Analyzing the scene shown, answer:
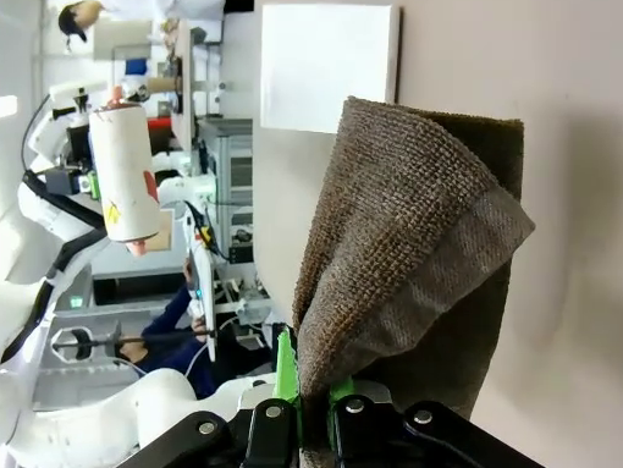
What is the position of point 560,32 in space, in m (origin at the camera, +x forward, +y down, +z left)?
(0.185, -0.101, -0.127)

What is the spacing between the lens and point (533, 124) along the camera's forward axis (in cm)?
21.5

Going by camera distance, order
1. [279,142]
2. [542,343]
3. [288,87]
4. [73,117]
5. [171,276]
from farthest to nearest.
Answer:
[171,276]
[279,142]
[73,117]
[288,87]
[542,343]

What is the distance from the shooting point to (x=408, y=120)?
11.3cm

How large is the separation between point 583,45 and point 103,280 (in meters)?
5.753

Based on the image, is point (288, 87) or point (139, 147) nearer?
point (139, 147)

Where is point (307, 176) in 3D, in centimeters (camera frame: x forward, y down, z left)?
(54.5, -7.0, 0.5)

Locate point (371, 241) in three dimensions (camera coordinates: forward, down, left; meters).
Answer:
(0.111, 0.002, -0.015)

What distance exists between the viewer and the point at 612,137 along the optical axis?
0.169m

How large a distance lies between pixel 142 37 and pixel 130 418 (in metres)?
5.245

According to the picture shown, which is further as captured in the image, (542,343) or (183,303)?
(183,303)

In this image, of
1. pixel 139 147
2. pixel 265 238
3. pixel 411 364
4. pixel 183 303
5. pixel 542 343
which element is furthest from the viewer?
pixel 183 303

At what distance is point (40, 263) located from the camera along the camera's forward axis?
455.8cm

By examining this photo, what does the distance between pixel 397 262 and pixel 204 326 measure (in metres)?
2.424

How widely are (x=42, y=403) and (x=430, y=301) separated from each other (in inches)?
177.46

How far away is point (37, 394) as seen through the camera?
3.577 metres

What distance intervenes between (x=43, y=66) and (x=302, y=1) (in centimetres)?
530.7

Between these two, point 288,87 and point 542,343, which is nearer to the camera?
point 542,343

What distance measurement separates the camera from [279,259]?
2.284 feet

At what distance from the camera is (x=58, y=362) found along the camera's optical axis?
13.427 ft

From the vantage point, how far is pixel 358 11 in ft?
1.047

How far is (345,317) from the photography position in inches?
4.33

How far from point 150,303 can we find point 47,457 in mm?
4998
